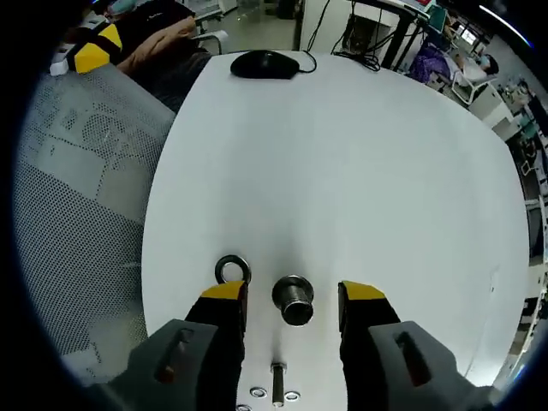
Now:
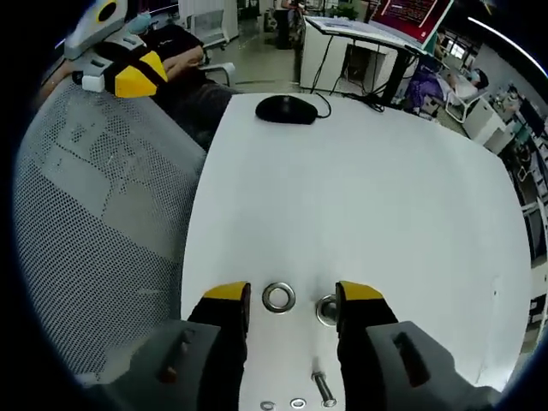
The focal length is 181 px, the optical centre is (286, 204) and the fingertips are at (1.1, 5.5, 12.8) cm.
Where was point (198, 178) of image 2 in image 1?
[164, 141]
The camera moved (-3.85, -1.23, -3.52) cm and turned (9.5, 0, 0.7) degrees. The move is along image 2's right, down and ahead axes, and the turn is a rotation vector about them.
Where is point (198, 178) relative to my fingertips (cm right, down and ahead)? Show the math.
In image 1: (164, 141)
Lens distortion: too large to triangulate
Depth ≈ 26.6 cm
Right of the camera ≈ -14.2 cm
Down from the camera ≈ -4.2 cm
Offset = (right, down, depth) - fingertips = (-14.2, -4.2, 26.6) - (1.1, 5.5, 12.8) = (-15.3, -9.7, 13.8) cm
Between the fingers? no
